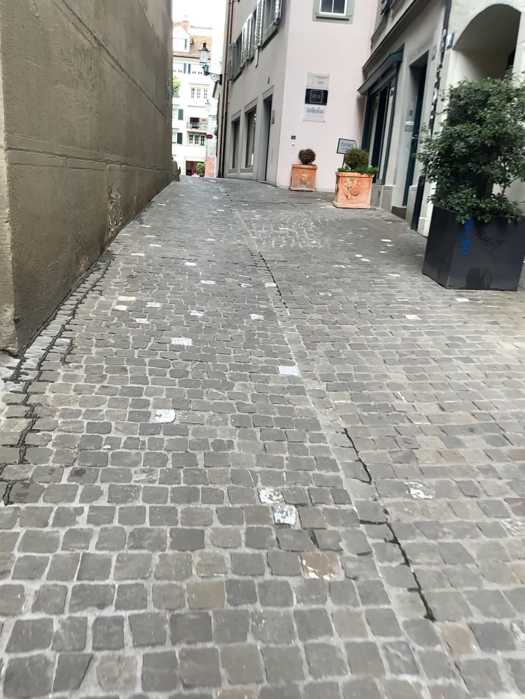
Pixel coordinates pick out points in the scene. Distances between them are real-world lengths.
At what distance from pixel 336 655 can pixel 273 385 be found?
1540 mm

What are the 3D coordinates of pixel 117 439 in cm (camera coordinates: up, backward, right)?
(-38, -226, -56)

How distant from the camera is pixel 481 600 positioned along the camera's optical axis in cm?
169

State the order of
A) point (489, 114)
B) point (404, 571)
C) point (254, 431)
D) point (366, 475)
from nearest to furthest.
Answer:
point (404, 571), point (366, 475), point (254, 431), point (489, 114)

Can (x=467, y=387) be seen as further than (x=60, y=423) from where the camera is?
Yes

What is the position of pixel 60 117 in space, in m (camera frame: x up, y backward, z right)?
(1.33, -3.45, -1.19)

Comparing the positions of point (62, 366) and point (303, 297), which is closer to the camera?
point (62, 366)

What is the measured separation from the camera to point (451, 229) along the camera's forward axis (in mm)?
4781

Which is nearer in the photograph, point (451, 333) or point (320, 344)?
point (320, 344)

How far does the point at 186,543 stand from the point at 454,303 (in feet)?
10.5

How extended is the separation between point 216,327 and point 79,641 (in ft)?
7.53

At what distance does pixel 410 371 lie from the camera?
124 inches

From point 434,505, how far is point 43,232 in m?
2.34

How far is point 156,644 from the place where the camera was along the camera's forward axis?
143 cm

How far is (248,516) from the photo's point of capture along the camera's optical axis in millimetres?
1936

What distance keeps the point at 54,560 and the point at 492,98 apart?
4.19m

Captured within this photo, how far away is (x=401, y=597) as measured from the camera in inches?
66.5

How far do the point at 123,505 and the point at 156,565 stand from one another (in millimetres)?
288

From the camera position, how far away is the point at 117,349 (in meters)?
3.06

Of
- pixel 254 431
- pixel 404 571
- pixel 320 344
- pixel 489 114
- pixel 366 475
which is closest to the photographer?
pixel 404 571

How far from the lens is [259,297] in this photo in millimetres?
4246

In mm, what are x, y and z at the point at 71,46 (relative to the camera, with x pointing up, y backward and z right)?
(1900, -3732, -1223)

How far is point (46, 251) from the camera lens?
123 inches
